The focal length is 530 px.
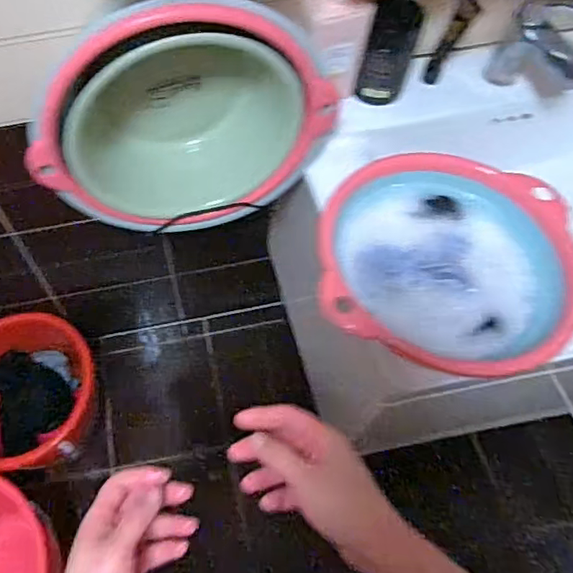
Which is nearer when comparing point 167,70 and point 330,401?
point 167,70

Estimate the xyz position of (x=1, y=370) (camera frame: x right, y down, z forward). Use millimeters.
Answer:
(-729, 215, 1300)

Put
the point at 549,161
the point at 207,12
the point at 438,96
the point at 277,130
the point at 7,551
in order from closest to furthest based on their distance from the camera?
the point at 207,12
the point at 277,130
the point at 438,96
the point at 549,161
the point at 7,551

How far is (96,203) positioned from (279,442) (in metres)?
0.443

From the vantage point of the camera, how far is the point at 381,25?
74.2 cm

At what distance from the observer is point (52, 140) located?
0.615m

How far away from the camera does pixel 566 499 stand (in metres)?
1.501

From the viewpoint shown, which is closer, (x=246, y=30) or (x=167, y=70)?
(x=246, y=30)

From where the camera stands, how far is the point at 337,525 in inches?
17.28

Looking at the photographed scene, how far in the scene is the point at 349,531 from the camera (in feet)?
1.429

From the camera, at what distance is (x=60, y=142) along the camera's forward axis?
0.593 metres

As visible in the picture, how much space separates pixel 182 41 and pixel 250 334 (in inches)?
41.14

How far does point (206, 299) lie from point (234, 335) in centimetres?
17.2

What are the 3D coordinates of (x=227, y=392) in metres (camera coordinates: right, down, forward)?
(-0.180, 0.287, 1.551)

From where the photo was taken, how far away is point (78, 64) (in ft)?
1.753

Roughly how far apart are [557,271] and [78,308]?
1089 millimetres

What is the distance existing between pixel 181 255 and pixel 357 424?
1.825 ft

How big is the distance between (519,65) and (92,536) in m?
0.847

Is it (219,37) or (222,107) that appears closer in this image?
(219,37)

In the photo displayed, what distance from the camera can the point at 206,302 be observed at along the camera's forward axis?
141.8 centimetres

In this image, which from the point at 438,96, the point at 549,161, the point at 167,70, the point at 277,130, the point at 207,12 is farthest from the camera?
the point at 549,161

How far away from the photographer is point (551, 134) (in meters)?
1.132

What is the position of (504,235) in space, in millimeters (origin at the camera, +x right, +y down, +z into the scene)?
(245, -66, 672)
